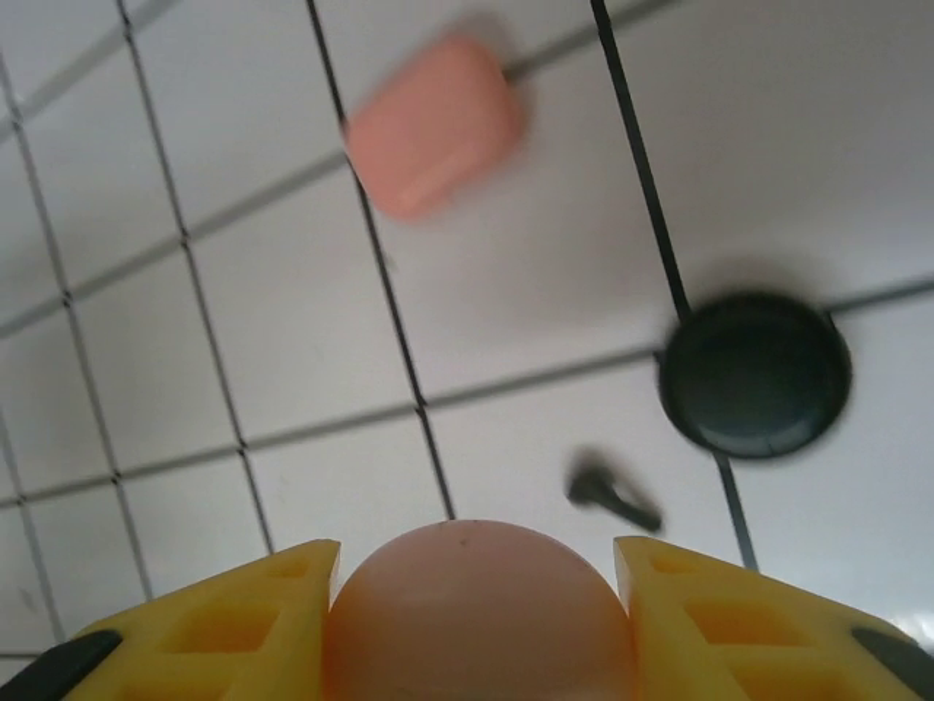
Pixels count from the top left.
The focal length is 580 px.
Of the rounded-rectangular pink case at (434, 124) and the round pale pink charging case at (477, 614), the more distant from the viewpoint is the rounded-rectangular pink case.
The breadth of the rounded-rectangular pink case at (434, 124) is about two inches.
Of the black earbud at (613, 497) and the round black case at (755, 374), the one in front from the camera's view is the round black case.
